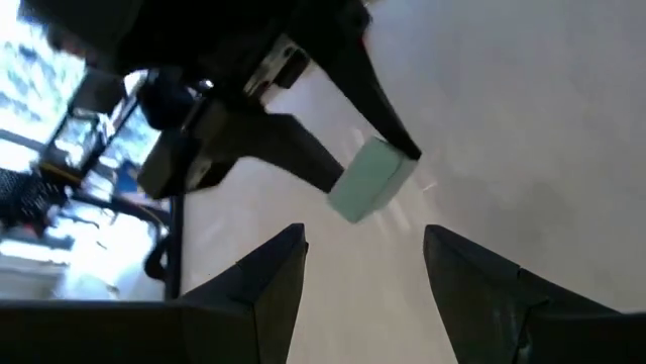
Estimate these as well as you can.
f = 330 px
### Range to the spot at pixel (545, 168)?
226 millimetres or so.

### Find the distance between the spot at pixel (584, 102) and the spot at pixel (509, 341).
~235 millimetres

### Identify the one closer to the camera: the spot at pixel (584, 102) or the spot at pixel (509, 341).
The spot at pixel (509, 341) is closer to the camera.

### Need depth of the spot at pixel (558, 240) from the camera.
206 millimetres from the camera.

